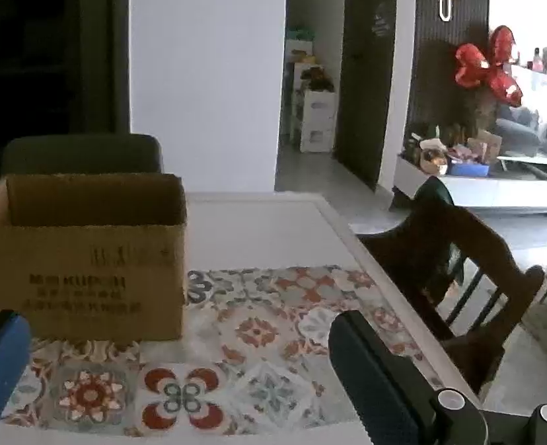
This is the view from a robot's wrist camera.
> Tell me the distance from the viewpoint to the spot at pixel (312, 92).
361.3 cm
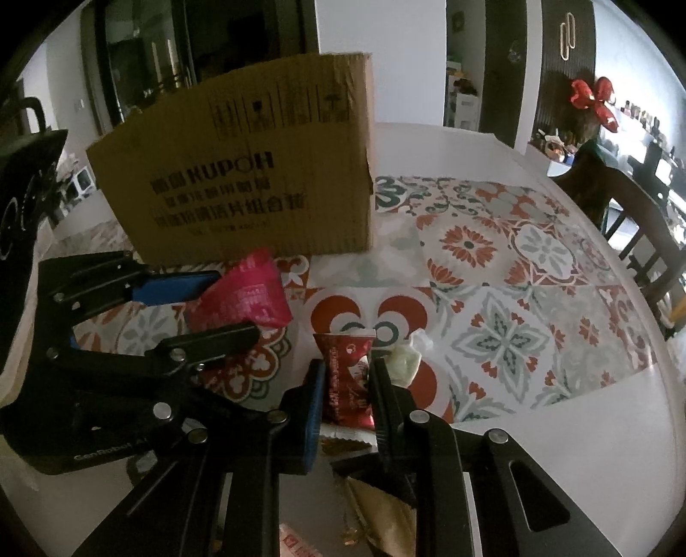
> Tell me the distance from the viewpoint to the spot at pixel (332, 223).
18.7 cm
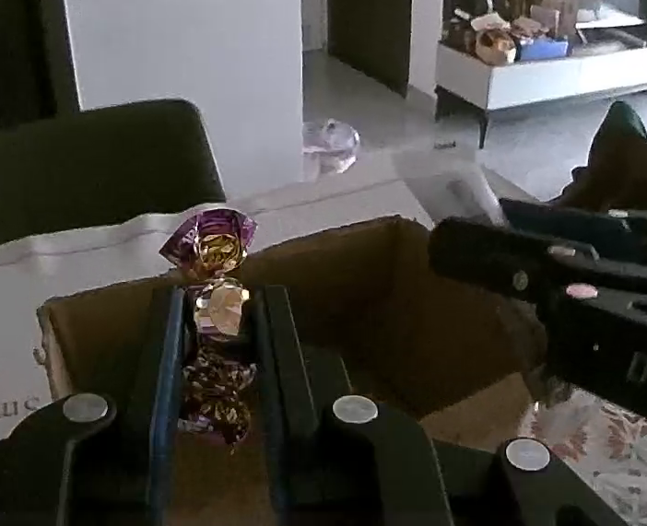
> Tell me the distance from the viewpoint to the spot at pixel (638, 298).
11.1 cm
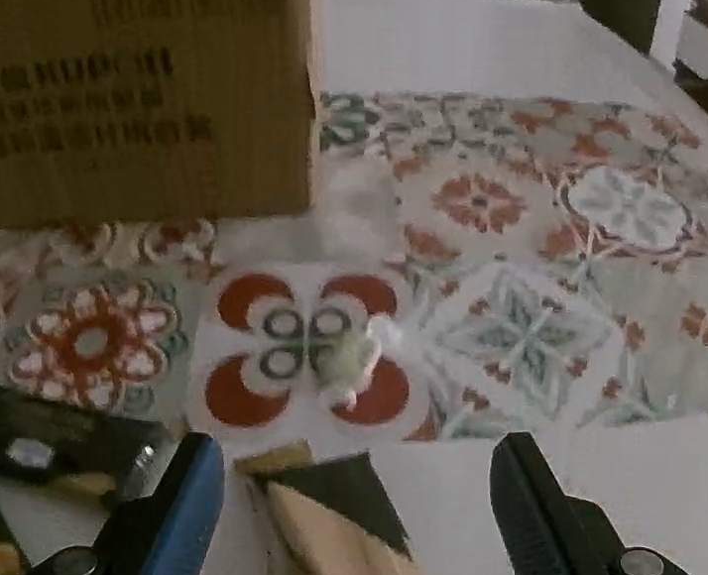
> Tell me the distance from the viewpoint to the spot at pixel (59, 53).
23.1 cm
